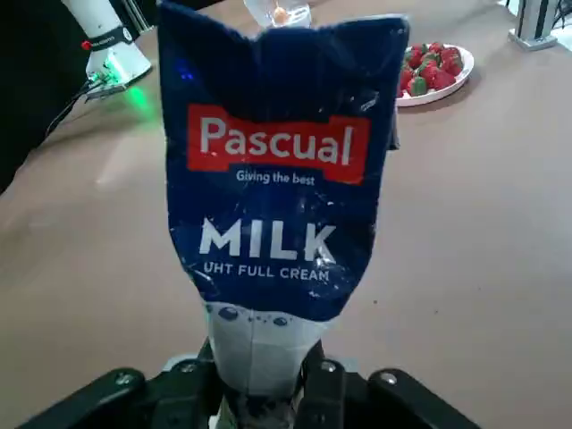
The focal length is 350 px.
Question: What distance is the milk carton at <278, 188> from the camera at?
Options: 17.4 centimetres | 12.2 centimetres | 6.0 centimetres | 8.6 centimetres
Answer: 8.6 centimetres

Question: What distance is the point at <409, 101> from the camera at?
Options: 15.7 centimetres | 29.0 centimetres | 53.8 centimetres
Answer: 53.8 centimetres

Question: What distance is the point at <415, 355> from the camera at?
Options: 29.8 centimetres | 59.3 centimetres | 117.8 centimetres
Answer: 29.8 centimetres

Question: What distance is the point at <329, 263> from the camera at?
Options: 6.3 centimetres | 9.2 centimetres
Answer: 9.2 centimetres

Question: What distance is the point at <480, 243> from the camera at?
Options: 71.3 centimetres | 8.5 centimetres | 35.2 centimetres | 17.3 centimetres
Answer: 35.2 centimetres

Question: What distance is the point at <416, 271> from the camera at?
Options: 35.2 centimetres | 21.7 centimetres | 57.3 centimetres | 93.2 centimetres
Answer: 35.2 centimetres

